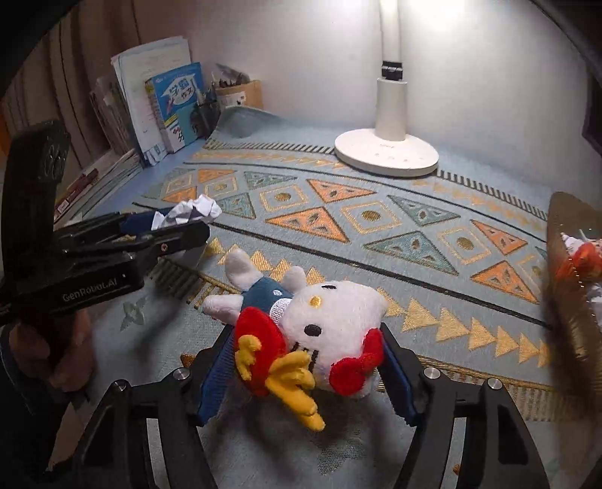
Okay, the spot at (x=198, y=320) versus the spot at (x=487, y=374): which one's closer to the camera?

the spot at (x=487, y=374)

Distance of the spot at (x=212, y=318) from the lens in mm? A rough figure will do.

around 161mm

What is the depth value of the spot at (x=371, y=91) in mm? A rough figure will do.

around 307mm

Range to the spot at (x=454, y=345) in mm? A rough figure will do.

around 127mm

Which is farther away in this picture, the spot at (x=199, y=160) or the spot at (x=445, y=251)?

the spot at (x=199, y=160)

The spot at (x=199, y=160) from the spot at (x=445, y=251), distance in mm? A rough figure will do.

around 416mm

